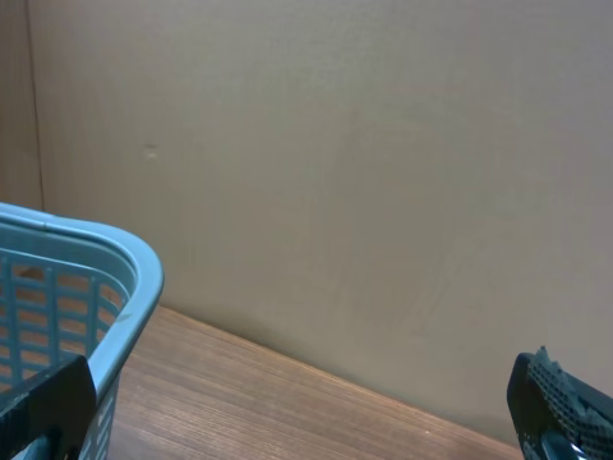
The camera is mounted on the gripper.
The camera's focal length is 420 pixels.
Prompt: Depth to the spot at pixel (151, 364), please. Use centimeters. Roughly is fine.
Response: In camera coordinates, the spot at pixel (151, 364) has a depth of 56 cm.

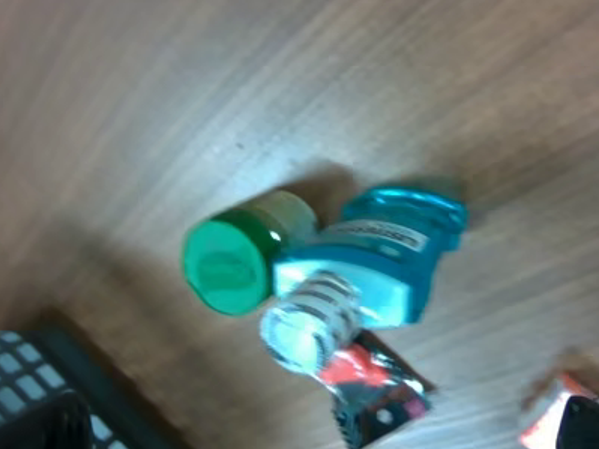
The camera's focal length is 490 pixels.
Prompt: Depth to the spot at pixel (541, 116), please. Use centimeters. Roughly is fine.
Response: In camera coordinates, the spot at pixel (541, 116) has a depth of 28 cm.

